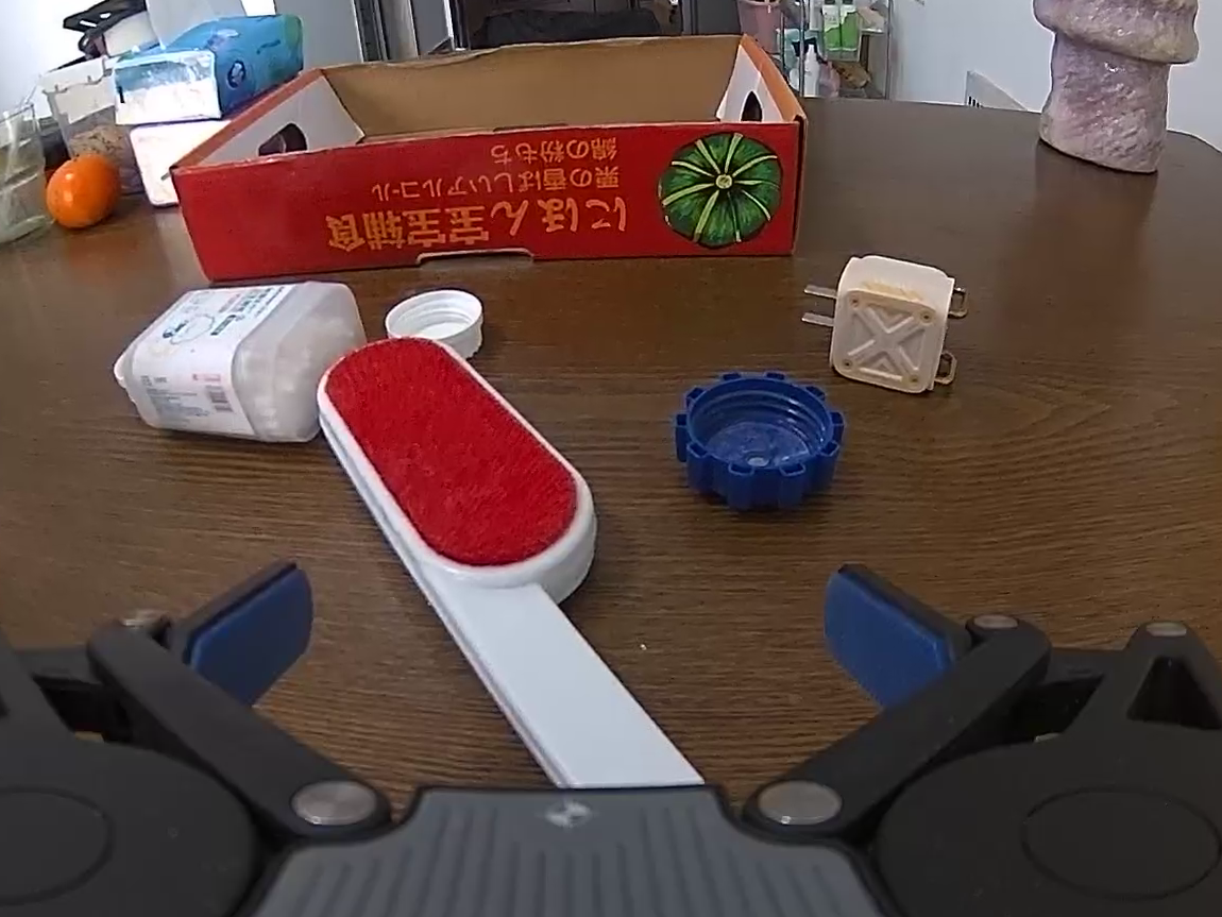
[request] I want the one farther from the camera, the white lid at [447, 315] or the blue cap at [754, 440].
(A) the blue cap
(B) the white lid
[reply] B
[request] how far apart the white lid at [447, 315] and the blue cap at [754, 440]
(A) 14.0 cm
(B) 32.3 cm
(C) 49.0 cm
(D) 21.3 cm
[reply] A
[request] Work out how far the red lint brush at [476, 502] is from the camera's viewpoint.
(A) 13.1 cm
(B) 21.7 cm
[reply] B
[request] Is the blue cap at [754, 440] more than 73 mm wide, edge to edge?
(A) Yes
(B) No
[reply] B
